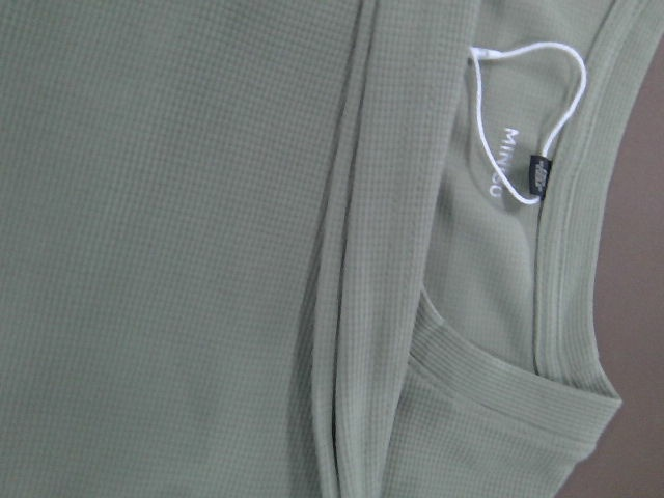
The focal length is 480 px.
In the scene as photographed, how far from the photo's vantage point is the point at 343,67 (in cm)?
15.9

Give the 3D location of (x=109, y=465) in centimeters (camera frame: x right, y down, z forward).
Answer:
(-7.5, 7.3, 16.0)

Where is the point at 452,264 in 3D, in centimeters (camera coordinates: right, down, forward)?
(4.3, 0.6, 17.2)

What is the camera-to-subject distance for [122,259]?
155 millimetres

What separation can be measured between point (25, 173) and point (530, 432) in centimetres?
19.6

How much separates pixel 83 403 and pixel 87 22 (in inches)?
4.74

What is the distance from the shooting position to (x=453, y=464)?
181 millimetres

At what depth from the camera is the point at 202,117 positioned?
154mm

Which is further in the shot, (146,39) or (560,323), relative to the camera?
(560,323)

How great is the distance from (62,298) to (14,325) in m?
0.017

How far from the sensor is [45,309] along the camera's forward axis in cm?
15.3

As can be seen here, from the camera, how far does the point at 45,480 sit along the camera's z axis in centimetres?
15.7

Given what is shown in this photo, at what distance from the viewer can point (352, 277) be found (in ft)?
0.546

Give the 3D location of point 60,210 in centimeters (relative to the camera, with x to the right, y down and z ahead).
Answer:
(-8.5, -1.2, 15.0)

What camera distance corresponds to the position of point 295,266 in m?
0.164

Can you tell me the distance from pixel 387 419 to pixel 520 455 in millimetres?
55

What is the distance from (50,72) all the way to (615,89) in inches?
7.57

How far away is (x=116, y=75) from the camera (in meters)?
0.148

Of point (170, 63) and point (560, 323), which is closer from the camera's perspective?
point (170, 63)

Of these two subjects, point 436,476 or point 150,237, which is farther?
point 436,476
